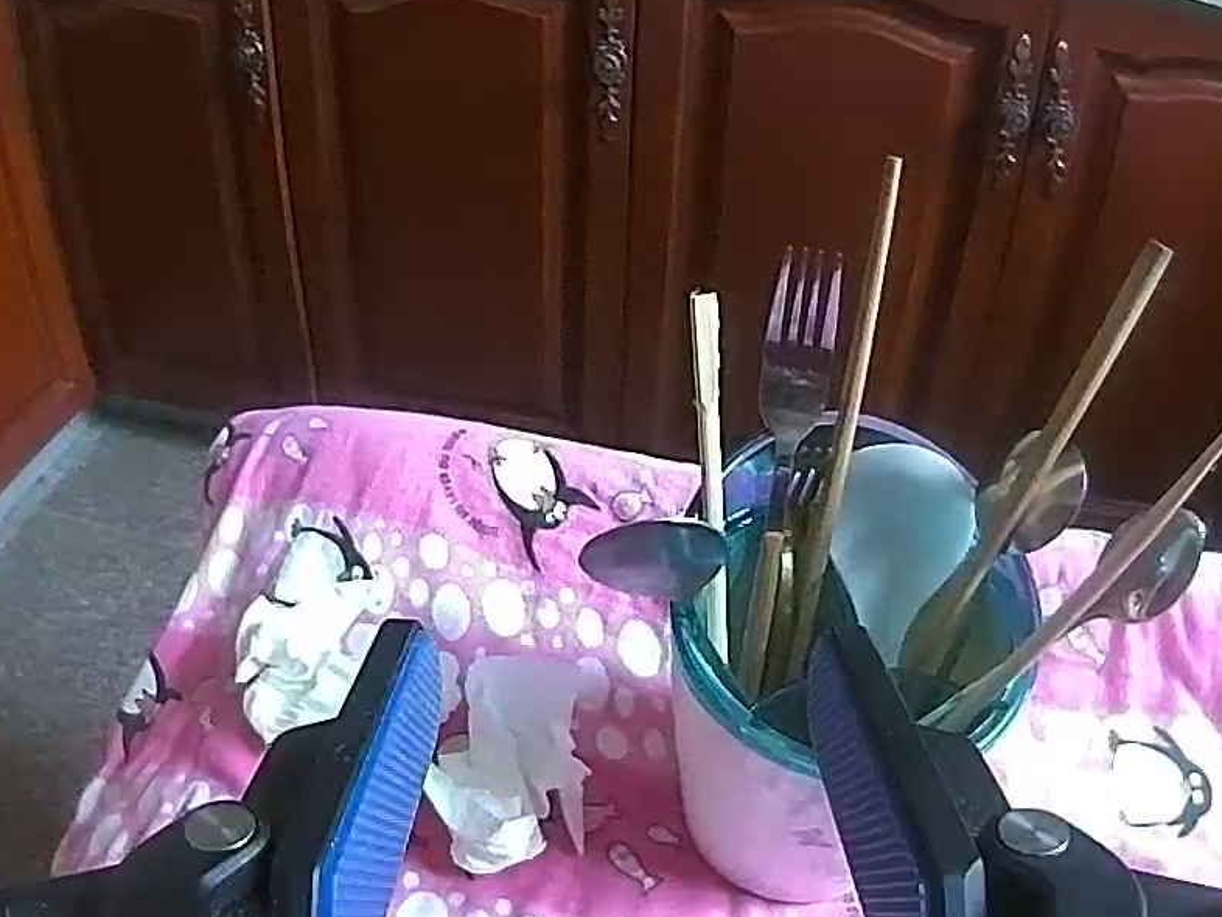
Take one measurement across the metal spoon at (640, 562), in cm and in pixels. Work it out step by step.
Actual size ~ 3.8 cm
Edges: (579, 562), (725, 562)
Size in pixels = 725 - 579 = 146 px
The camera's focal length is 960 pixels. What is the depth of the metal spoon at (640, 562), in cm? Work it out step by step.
Distance = focal length * actual size / size in pixels = 960 * 3.8 / 146 = 25.0 cm
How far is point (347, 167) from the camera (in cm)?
102.0
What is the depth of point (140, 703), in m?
0.394
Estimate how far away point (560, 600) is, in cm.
40.7
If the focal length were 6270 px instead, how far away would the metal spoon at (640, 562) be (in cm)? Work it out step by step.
Distance = focal length * actual size / size in pixels = 6270 * 3.8 / 146 = 163.2 cm
